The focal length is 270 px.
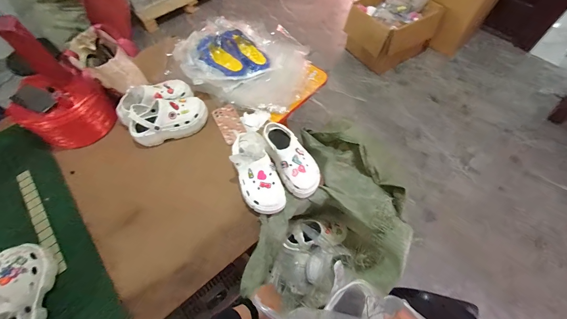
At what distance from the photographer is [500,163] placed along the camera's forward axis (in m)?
1.369

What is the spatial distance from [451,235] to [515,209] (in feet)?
1.011

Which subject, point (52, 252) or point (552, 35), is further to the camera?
point (552, 35)

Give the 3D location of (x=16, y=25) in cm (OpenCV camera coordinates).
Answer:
(-69.8, -35.1, 69.8)

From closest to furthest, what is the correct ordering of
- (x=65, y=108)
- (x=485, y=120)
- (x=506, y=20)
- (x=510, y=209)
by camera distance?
1. (x=65, y=108)
2. (x=510, y=209)
3. (x=485, y=120)
4. (x=506, y=20)

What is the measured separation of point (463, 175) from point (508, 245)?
14.90 inches

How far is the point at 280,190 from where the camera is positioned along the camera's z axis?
0.741 m

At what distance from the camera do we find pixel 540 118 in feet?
5.327

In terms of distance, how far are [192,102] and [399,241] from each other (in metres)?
0.740

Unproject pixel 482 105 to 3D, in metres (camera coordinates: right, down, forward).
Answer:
(1.237, -0.334, 1.662)

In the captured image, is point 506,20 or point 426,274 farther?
point 506,20

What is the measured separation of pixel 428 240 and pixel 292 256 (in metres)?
0.814

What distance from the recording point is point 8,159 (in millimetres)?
843

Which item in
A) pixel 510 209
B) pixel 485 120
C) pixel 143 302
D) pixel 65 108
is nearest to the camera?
pixel 143 302

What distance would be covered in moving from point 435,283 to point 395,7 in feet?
5.243

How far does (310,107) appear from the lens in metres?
1.671

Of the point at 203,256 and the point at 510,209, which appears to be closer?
the point at 203,256

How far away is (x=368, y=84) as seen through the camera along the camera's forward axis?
5.843 feet

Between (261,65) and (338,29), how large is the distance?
4.657 ft

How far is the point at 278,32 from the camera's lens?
3.802ft

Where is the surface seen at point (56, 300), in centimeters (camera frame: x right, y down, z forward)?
(-55.9, 34.8, 65.9)

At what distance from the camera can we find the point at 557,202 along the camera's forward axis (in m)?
1.216

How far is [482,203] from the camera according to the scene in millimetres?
1312
